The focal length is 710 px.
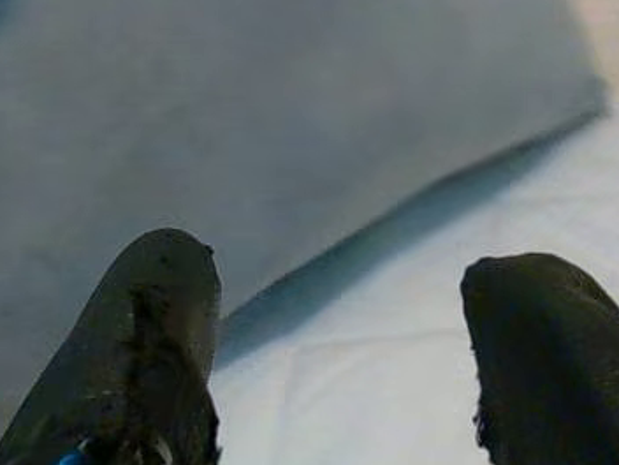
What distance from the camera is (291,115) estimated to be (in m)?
0.316

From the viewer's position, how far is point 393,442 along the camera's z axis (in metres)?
0.257

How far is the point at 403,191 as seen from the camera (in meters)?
0.359

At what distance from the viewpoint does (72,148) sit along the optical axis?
0.273 m

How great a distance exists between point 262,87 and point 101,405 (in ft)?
0.846

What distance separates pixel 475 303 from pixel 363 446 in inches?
6.98

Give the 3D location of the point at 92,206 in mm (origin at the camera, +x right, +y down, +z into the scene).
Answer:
(-84, -10, 276)

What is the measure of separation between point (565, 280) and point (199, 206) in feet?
0.740

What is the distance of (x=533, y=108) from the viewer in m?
0.392

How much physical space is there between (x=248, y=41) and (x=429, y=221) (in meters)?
0.128

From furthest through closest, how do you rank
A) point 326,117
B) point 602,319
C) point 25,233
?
point 326,117 → point 25,233 → point 602,319

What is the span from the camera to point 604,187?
0.358 metres

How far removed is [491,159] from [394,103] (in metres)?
0.082

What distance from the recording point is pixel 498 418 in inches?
3.27

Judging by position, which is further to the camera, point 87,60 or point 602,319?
point 87,60

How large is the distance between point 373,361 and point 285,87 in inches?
4.83

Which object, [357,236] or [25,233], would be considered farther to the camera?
[357,236]

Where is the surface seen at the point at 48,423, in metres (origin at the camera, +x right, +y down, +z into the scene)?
(-0.023, 0.017, 0.063)

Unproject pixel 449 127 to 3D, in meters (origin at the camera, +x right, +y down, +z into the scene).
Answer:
(0.070, -0.052, 0.362)

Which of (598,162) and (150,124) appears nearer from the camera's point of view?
(150,124)

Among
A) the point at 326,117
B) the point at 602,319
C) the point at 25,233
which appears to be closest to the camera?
the point at 602,319

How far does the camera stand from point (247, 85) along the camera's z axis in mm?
306

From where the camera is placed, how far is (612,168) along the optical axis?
37.1 centimetres
